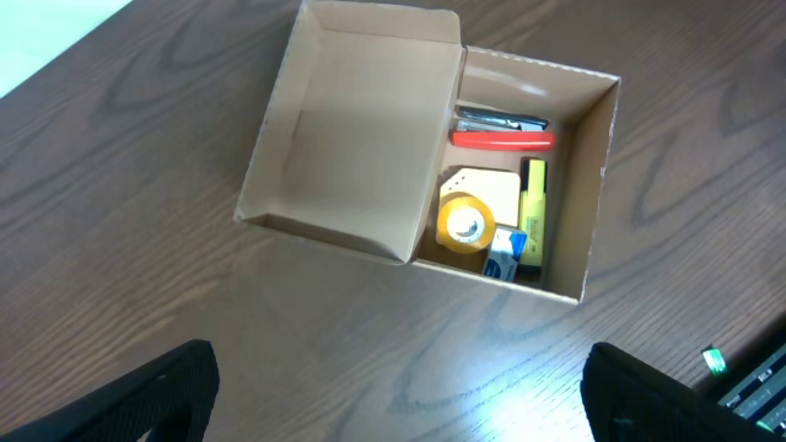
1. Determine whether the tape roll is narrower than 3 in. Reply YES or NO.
YES
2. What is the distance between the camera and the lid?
13.0 in
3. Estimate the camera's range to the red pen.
16.1 in
